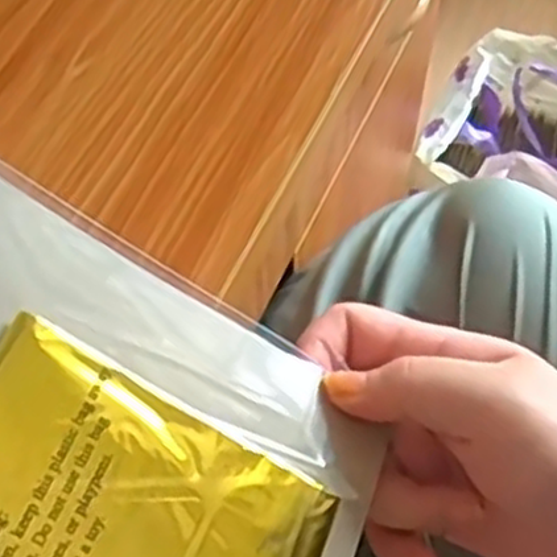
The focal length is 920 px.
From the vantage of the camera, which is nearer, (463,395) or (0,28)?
(463,395)

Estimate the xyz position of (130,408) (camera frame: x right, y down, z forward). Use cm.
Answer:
(-4.4, 3.8, 27.5)

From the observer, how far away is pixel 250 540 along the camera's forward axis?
0.912 feet

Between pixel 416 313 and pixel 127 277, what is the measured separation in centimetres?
23.0

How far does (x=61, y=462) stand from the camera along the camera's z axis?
262 mm

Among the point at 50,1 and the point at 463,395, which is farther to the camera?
the point at 50,1

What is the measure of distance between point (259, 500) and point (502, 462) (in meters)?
0.078

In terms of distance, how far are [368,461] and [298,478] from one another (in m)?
0.031

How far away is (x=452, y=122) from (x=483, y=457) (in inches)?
30.19

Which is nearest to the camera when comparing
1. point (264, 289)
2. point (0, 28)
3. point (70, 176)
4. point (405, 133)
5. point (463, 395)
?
point (463, 395)

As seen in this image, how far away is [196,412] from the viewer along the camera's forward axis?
11.29 inches

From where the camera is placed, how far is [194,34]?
0.373 meters

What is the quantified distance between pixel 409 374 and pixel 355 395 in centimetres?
1.9

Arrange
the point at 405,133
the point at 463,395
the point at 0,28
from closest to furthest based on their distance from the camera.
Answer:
1. the point at 463,395
2. the point at 0,28
3. the point at 405,133

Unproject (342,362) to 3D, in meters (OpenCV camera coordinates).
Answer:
(0.022, 0.029, 0.323)

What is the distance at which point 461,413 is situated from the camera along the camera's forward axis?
11.66 inches

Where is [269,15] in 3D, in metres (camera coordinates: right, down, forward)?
(-0.004, -0.112, 0.381)

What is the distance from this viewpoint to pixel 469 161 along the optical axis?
1.024 m

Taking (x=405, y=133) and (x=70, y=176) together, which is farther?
(x=405, y=133)

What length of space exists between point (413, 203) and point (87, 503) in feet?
0.995

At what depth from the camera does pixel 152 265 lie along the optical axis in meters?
0.300

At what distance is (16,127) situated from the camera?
349mm

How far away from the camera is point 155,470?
0.893 feet
